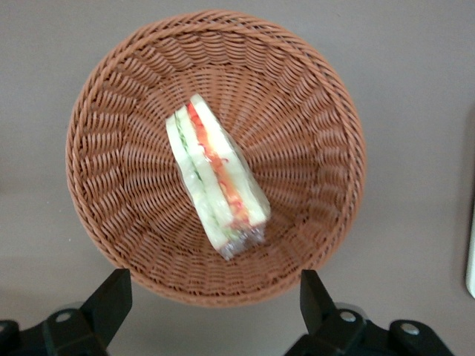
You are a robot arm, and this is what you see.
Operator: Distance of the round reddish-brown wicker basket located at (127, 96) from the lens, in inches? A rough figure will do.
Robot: approx. 12 inches
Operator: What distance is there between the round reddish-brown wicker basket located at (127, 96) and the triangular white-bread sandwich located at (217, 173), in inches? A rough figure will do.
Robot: approx. 5 inches
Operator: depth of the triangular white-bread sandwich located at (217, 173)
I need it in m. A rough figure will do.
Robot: approx. 0.24 metres
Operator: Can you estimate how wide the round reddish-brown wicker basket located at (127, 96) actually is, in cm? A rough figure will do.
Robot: approx. 29 centimetres
